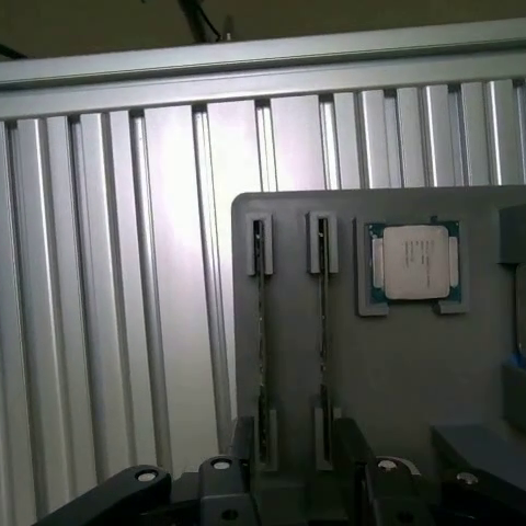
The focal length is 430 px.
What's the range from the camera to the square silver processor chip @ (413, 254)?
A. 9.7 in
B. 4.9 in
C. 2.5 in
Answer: A.
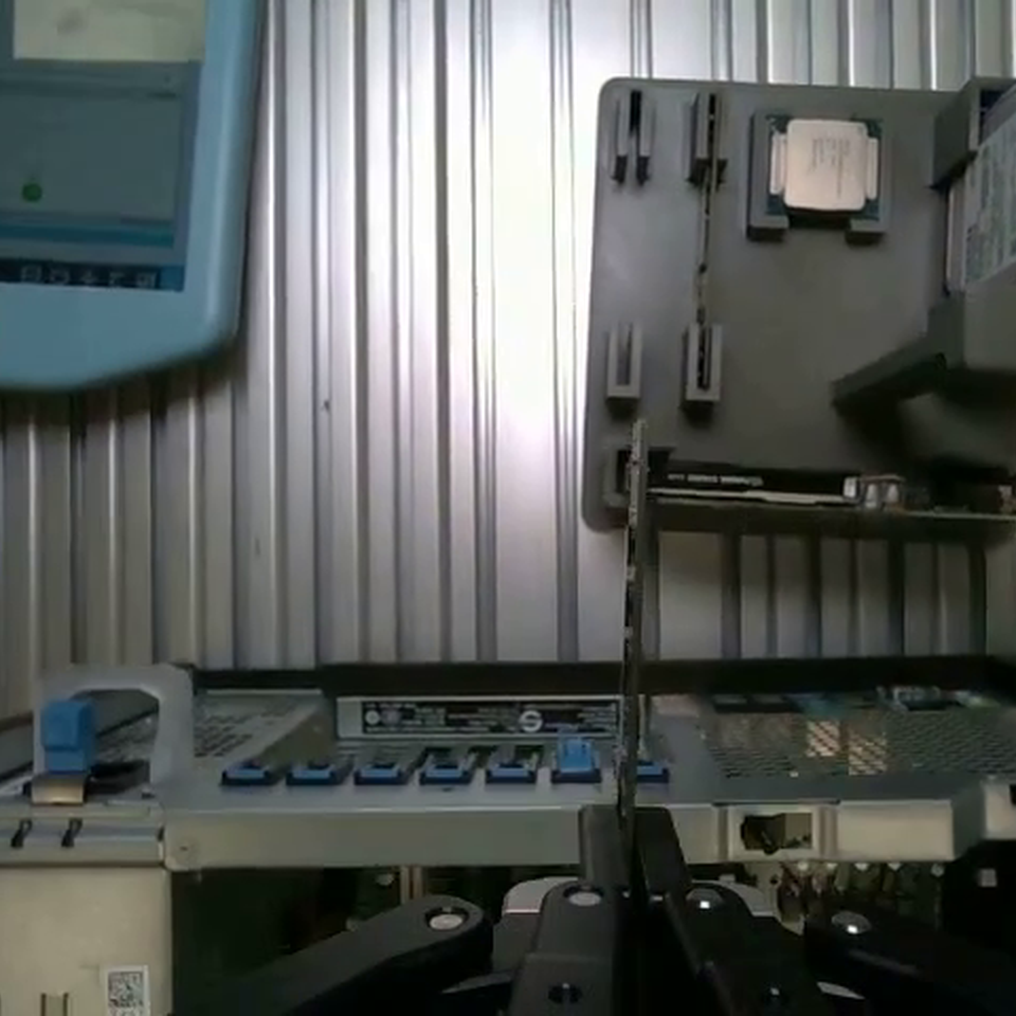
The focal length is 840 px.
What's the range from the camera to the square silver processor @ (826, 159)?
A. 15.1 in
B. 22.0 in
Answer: A.
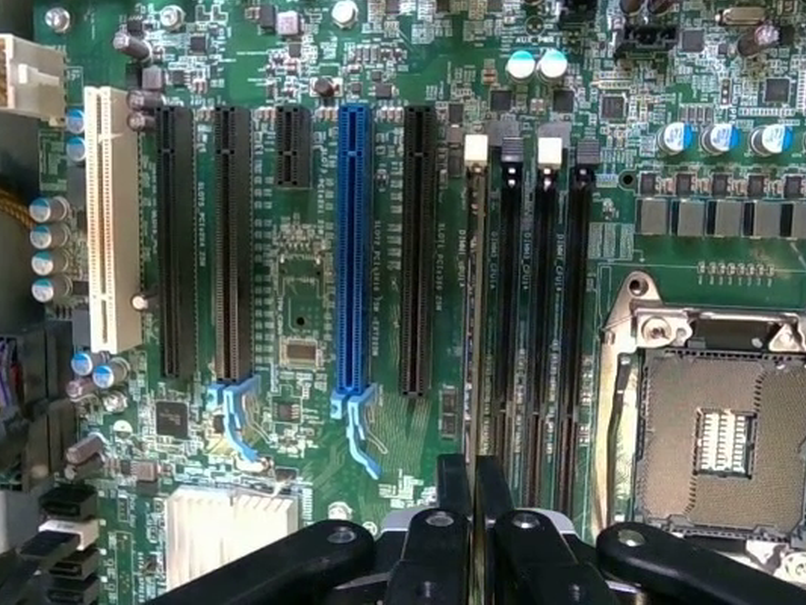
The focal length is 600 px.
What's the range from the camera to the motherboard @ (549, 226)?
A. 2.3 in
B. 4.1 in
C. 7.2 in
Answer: C.
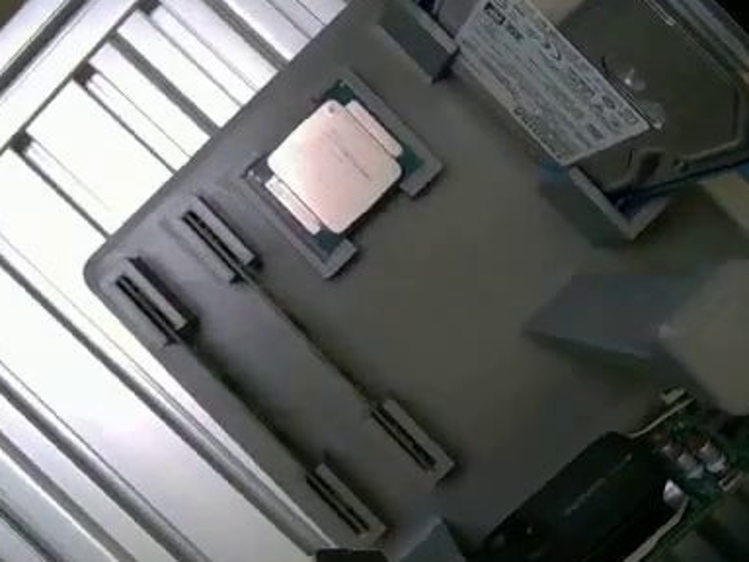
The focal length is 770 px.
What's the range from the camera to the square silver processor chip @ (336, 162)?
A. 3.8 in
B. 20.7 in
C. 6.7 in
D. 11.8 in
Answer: D.
